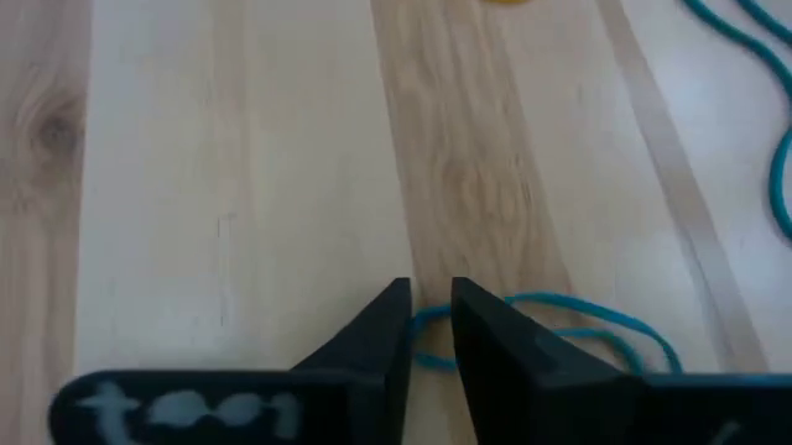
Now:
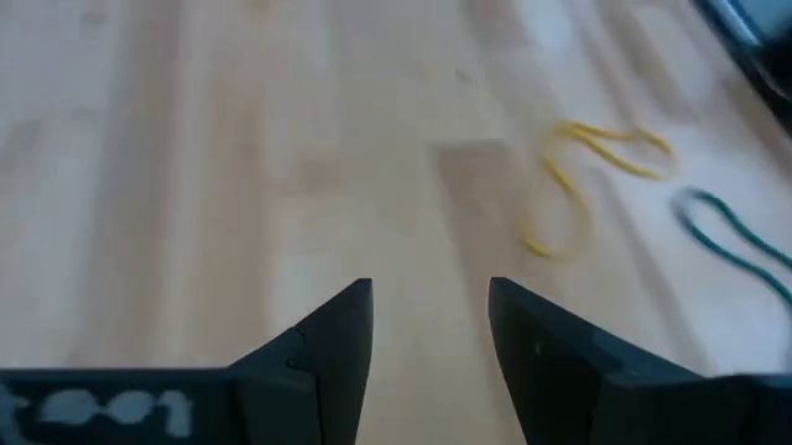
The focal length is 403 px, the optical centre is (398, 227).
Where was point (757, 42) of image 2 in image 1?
out of view
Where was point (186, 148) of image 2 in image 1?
out of view
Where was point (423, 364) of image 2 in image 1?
[304, 106]
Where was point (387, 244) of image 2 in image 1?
out of view
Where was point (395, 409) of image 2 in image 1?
[257, 155]
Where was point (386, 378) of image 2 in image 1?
[249, 118]
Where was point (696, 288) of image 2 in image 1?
[678, 61]
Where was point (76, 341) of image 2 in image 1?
out of view
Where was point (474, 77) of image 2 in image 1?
out of view
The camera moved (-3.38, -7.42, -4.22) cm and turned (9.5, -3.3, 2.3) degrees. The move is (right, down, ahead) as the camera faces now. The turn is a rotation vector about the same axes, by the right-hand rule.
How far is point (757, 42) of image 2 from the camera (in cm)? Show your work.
Match in image 1: out of view, so can't triangulate
Depth by eye ≈ 26.4 cm
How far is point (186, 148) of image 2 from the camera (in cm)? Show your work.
Match in image 1: out of view, so can't triangulate
Depth by eye ≈ 20.9 cm
